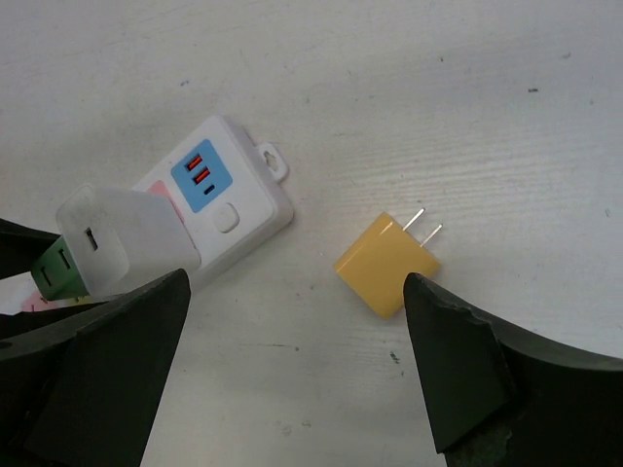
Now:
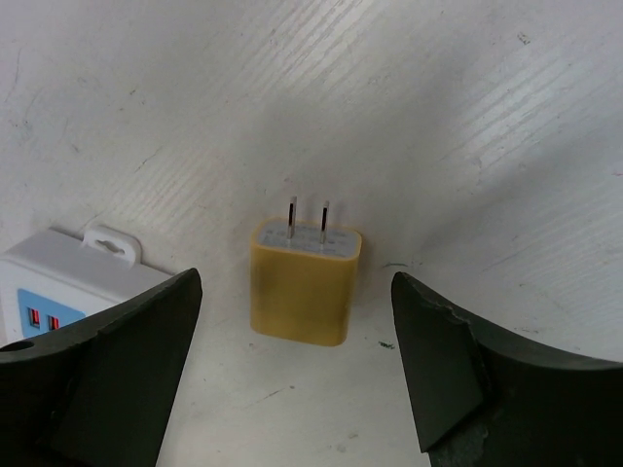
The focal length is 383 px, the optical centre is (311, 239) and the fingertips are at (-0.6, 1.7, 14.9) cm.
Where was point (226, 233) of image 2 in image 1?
[353, 207]
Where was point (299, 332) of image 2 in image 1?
[366, 289]
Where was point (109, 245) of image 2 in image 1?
[270, 160]
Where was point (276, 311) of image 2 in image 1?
[364, 265]
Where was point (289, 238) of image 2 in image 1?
[408, 225]
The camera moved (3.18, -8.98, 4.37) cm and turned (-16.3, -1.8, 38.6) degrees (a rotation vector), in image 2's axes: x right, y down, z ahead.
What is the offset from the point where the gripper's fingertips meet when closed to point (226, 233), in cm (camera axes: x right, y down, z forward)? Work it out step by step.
Match in image 1: (353, 207)
Lens distortion: small
With the camera's turn undone = (353, 207) rotated by (16.3, 1.8, -38.6) degrees = (299, 74)
Shift in y = 74 - 233 = -159 px
Pixels from centre = 74 - 239 = -165 px
Depth = (focal length * move down - pixels from centre * move ahead) / shift = (383 * (-8.98) - (-165) * 4.37) / (-159) = (-3439.34 - (-721.05)) / (-159) = -2718.29 / (-159) = 17.1 cm
Right of the camera = (x - centre x) * depth / focal length = (226 - 311) * 17.1 / 383 = -3.8 cm
Down from the camera = (y - centre y) * depth / focal length = (233 - 239) * 17.1 / 383 = -0.3 cm
Offset = (right, down, depth) - fingertips = (-3.8, -0.3, 17.1) - (-0.6, 1.7, 14.9) = (-3.2, -2.0, 2.2) cm
Between the fingers? no
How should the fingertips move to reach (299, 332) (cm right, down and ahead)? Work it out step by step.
Match in image 1: (366, 289)
Lens distortion: small
With the camera's turn undone = (366, 289) rotated by (16.3, 1.8, -38.6) degrees = (362, 137)
Shift in y = 137 - 332 = -195 px
Pixels from centre = 137 - 239 = -102 px
Depth = (focal length * move down - pixels from centre * move ahead) / shift = (383 * (-8.98) - (-102) * 4.37) / (-195) = (-3439.34 - (-445.74)) / (-195) = -2993.6 / (-195) = 15.4 cm
Right of the camera = (x - centre x) * depth / focal length = (299 - 311) * 15.4 / 383 = -0.5 cm
Down from the camera = (y - centre y) * depth / focal length = (332 - 239) * 15.4 / 383 = 3.7 cm
Offset = (right, down, depth) - fingertips = (-0.5, 3.7, 15.4) - (-0.6, 1.7, 14.9) = (0.1, 2.0, 0.5) cm
Between the fingers? maybe
